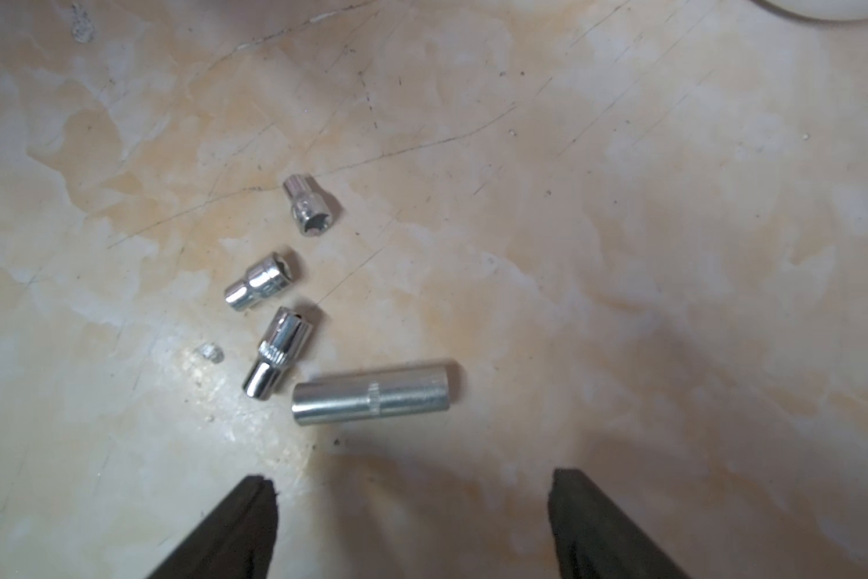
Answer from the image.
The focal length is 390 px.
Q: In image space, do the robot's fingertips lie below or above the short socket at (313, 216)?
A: Below.
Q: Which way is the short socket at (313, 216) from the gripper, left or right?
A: Left.
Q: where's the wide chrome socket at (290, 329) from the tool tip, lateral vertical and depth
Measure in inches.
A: 1.4 inches left / 0.9 inches up / 1.5 inches forward.
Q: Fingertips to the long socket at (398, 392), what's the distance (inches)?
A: 1.1 inches.
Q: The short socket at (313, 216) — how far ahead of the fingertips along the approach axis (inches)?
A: 2.2 inches.
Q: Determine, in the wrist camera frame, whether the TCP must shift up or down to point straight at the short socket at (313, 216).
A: Up.
